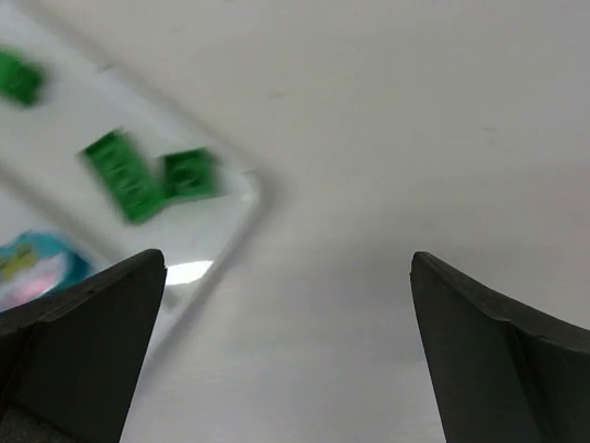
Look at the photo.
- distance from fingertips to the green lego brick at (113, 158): 20.6 cm
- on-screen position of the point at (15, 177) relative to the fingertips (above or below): above
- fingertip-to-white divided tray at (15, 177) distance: 25.8 cm
